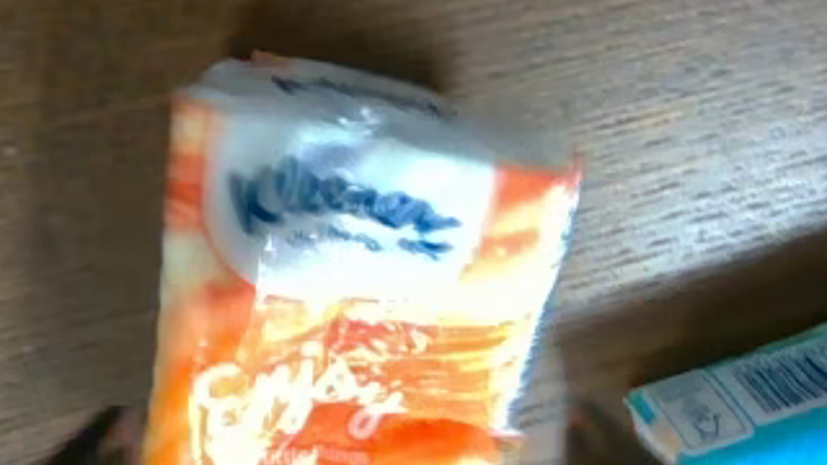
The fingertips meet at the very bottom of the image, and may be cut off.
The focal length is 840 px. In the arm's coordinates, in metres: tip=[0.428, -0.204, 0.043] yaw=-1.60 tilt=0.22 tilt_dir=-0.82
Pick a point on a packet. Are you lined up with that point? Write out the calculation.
Packet: pixel (368, 215)
Where the gripper would land: (325, 350)
Gap right in the image ≈ 0.005 m
Gap up in the image ≈ 0.021 m
Image right, in the arm's axes = (cos(yaw), sin(yaw)) = (cos(-1.60), sin(-1.60)) = (-0.029, -1.000)
Image up, in the arm's axes = (-sin(yaw), cos(yaw)) = (1.000, -0.029)
Move = gap right × image right + gap up × image up = 0.005 × (-0.029, -1.000) + 0.021 × (1.000, -0.029) = (0.021, -0.006) m
New position = tip + move = (0.428, -0.204) + (0.021, -0.006) = (0.449, -0.210) m
Distance to move = √(0.021² + (-0.006)²) = 0.022 m
Lined up (within 0.02 m)? 0.022 ≥ 0.02, so no
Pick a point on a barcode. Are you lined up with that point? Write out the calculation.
Barcode: pixel (786, 381)
Where the gripper would land: (325, 350)
Gap right in the image ≈ 0.086 m
Gap up in the image ≈ -0.023 m
Image right, in the arm's axes = (cos(yaw), sin(yaw)) = (cos(-1.60), sin(-1.60)) = (-0.029, -1.000)
Image up, in the arm's axes = (-sin(yaw), cos(yaw)) = (1.000, -0.029)
Move = gap right × image right + gap up × image up = 0.086 × (-0.029, -1.000) + (-0.023) × (1.000, -0.029) = (-0.025, -0.085) m
New position = tip + move = (0.428, -0.204) + (-0.025, -0.085) = (0.403, -0.289) m
Distance to move = √((-0.025)² + (-0.085)²) = 0.089 m
Lined up (within 0.02 m)? 0.089 ≥ 0.02, so no
